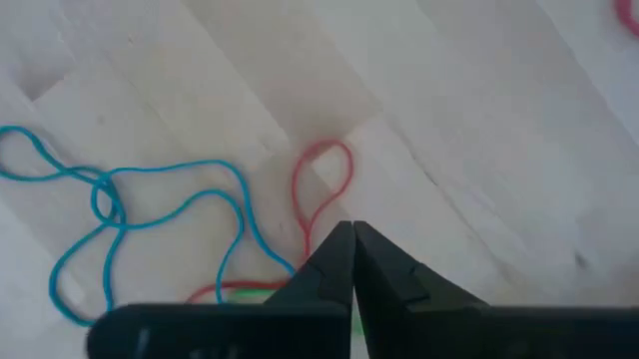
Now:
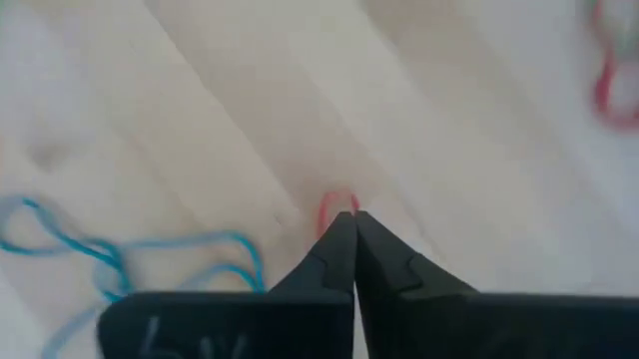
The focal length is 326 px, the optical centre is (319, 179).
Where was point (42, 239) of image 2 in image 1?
[35, 166]
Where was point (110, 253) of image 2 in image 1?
[100, 179]
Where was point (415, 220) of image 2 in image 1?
[407, 145]
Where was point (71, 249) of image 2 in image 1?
[63, 174]
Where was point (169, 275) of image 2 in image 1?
[159, 200]
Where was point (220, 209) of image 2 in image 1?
[205, 135]
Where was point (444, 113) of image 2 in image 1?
[441, 29]
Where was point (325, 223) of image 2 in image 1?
[313, 148]
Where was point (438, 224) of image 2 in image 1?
[431, 150]
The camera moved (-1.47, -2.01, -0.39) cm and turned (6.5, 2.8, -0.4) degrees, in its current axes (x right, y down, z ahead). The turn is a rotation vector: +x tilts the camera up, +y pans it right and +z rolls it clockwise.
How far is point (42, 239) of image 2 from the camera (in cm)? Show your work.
In image 1: (35, 166)
Lens distortion: small
Without the rotation = (35, 166) rotated by (-6.5, -2.8, 0.4) degrees = (5, 201)
Disparity in y = 201 - 239 = -38 px
Pixels from centre = 201 - 179 = 22 px
Depth = (focal length * move down - pixels from centre * move ahead) / disparity = (326 * (-2.01) - 22 * (-0.39)) / (-38) = (-655.26 - (-8.58)) / (-38) = -646.68 / (-38) = 17.0 cm
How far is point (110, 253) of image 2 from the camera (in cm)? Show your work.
In image 1: (100, 179)
Lens distortion: small
Without the rotation = (100, 179) rotated by (-6.5, -2.8, 0.4) degrees = (74, 215)
Disparity in y = 215 - 253 = -38 px
Pixels from centre = 215 - 179 = 36 px
Depth = (focal length * move down - pixels from centre * move ahead) / disparity = (326 * (-2.01) - 36 * (-0.39)) / (-38) = (-655.26 - (-14.04)) / (-38) = -641.22 / (-38) = 16.9 cm
